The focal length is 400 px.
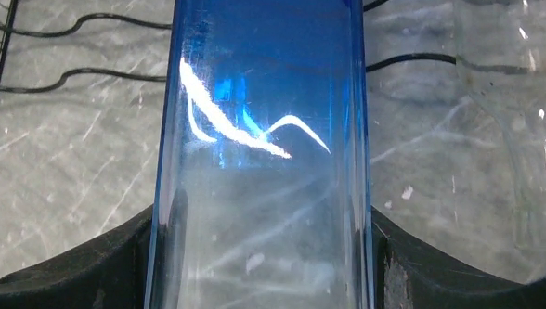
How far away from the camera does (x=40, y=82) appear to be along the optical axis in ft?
0.885

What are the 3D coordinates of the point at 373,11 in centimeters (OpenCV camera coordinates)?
(5.7, -8.1, 22.7)

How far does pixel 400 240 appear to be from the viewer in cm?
10.0

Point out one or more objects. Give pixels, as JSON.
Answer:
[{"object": "blue glass wine bottle", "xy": [266, 123]}]

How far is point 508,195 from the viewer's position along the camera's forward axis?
0.188m

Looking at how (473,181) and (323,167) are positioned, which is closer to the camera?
(323,167)

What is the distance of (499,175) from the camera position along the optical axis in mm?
191

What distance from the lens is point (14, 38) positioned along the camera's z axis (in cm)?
28.4

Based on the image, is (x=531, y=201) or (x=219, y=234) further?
(x=531, y=201)

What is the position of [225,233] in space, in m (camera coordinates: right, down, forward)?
(-0.014, 0.024, 0.121)

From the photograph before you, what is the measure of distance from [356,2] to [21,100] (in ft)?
0.776

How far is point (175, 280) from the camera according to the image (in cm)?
11.9

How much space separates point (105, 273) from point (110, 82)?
0.199 metres

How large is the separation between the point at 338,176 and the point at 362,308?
3.9 centimetres

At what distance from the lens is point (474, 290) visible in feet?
0.202

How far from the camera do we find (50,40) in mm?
276

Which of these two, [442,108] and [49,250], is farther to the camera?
[49,250]

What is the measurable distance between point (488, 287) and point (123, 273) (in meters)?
0.076
